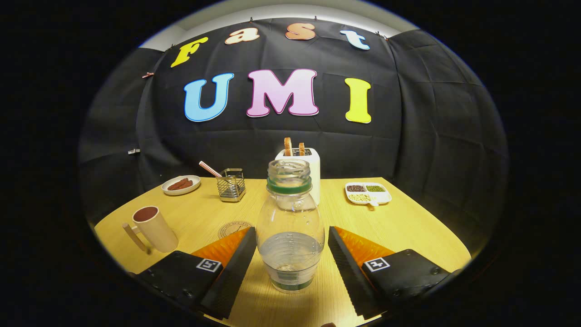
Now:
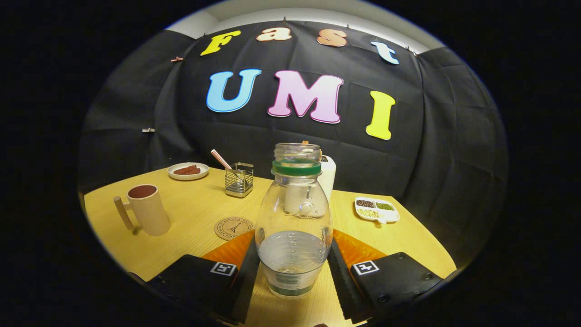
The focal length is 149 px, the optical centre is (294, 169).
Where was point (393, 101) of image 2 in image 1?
[368, 86]
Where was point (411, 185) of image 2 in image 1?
[400, 164]
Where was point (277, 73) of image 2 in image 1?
[250, 74]
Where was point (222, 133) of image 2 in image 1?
[205, 141]
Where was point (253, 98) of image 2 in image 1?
[230, 103]
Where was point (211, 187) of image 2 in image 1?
[206, 197]
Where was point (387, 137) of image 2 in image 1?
[368, 120]
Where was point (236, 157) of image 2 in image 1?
[224, 163]
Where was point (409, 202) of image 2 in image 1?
[400, 180]
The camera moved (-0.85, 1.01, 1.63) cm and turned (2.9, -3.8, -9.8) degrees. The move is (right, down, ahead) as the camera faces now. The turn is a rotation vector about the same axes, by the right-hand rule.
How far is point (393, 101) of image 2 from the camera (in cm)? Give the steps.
Same point in image 1: (368, 86)
Lens distortion: too large to triangulate
Depth ≈ 58.9 cm
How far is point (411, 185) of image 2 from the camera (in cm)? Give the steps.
Same point in image 1: (400, 164)
Lens distortion: too large to triangulate
Depth ≈ 68.4 cm
